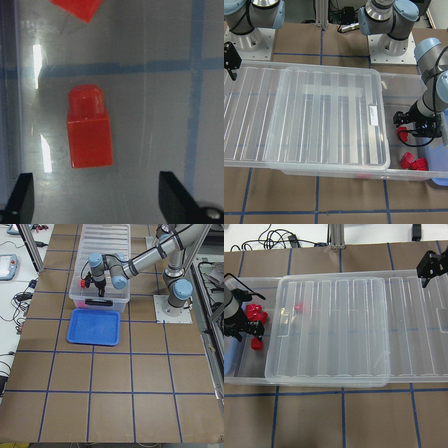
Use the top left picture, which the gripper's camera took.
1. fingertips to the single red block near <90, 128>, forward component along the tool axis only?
3.2cm.
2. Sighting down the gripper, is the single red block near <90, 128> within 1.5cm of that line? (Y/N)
N.
